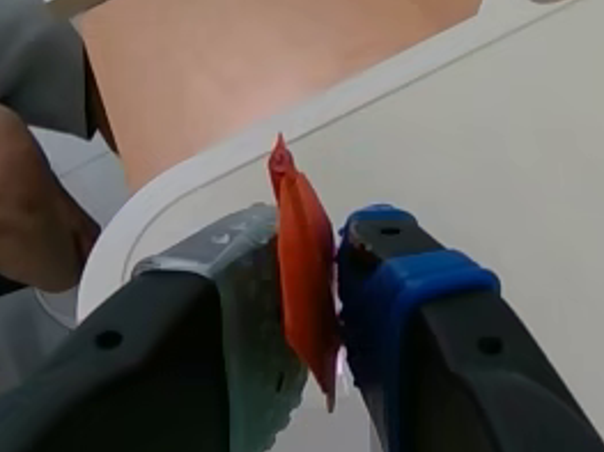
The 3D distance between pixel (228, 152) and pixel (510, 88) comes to 5 in.
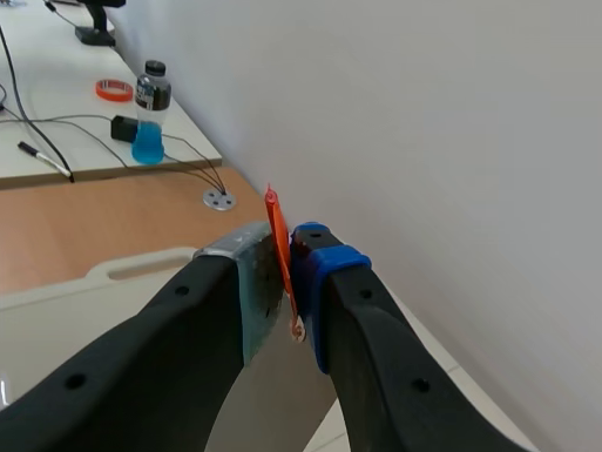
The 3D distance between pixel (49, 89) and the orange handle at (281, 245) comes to 48 in.
